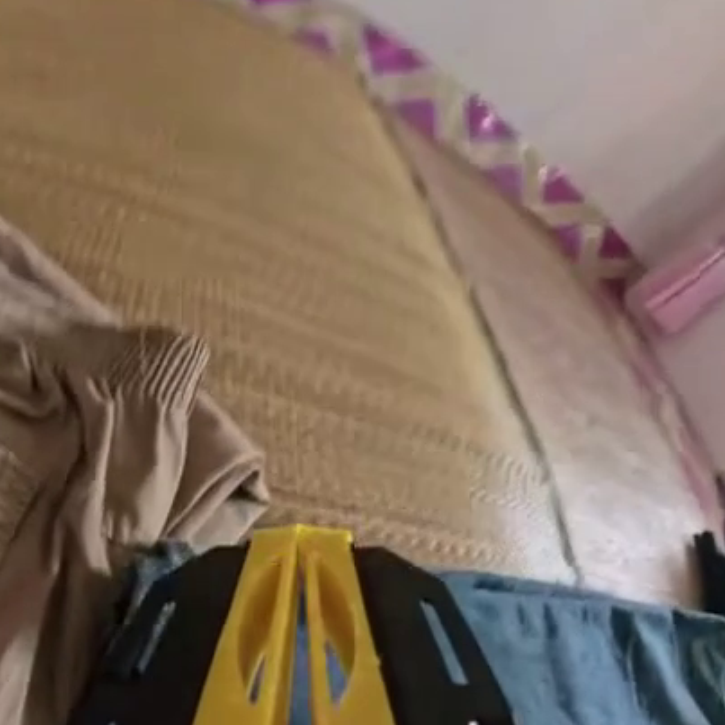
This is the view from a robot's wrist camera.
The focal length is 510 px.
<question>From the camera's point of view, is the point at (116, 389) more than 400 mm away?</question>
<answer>no</answer>
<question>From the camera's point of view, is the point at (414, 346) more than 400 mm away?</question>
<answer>yes</answer>
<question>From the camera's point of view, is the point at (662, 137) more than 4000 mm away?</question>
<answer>no</answer>
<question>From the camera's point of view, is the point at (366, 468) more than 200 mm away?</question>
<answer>yes</answer>
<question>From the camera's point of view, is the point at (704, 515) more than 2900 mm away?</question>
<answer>no</answer>
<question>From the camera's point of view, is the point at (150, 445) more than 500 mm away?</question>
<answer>no</answer>
